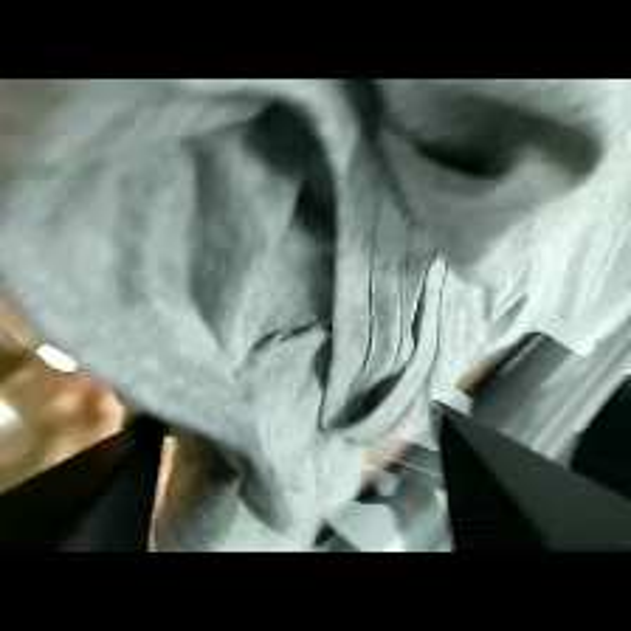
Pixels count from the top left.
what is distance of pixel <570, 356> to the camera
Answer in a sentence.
From the lens, pixel <570, 356> is about 50.6 cm away.
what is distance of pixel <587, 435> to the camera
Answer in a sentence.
From the lens, pixel <587, 435> is about 62.1 cm away.
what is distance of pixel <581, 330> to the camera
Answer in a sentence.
From the lens, pixel <581, 330> is about 51.0 cm away.
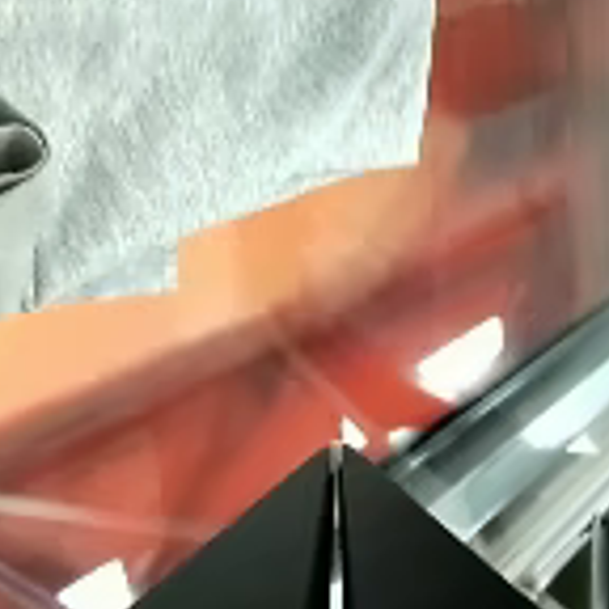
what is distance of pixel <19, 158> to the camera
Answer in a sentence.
From the lens, pixel <19, 158> is about 30.8 cm away.
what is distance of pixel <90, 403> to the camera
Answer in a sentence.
From the lens, pixel <90, 403> is about 37.6 cm away.
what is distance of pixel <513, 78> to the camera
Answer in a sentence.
From the lens, pixel <513, 78> is about 55.6 cm away.
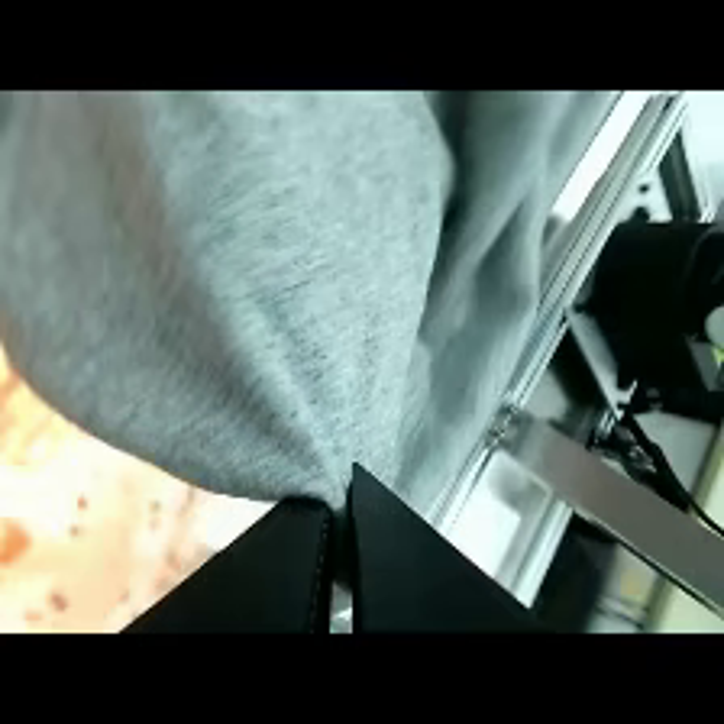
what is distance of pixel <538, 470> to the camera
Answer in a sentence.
From the lens, pixel <538, 470> is about 51.5 cm away.
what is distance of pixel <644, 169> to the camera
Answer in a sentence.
From the lens, pixel <644, 169> is about 64.0 cm away.
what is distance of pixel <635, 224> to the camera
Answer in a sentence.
From the lens, pixel <635, 224> is about 61.5 cm away.
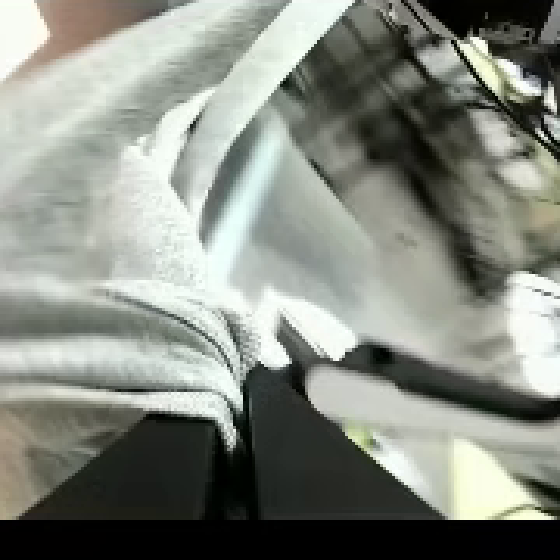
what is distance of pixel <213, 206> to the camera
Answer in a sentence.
From the lens, pixel <213, 206> is about 95.1 cm away.
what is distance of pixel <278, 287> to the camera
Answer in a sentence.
From the lens, pixel <278, 287> is about 99.1 cm away.
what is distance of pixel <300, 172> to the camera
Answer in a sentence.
From the lens, pixel <300, 172> is about 117.7 cm away.
